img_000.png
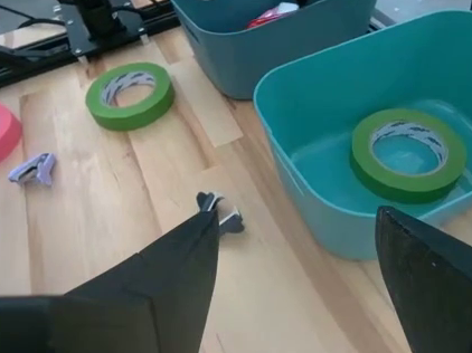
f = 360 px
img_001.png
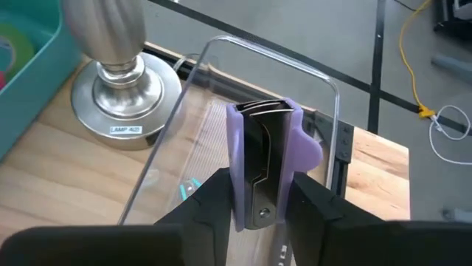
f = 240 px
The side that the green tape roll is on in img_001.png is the left.
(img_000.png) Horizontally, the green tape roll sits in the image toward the right.
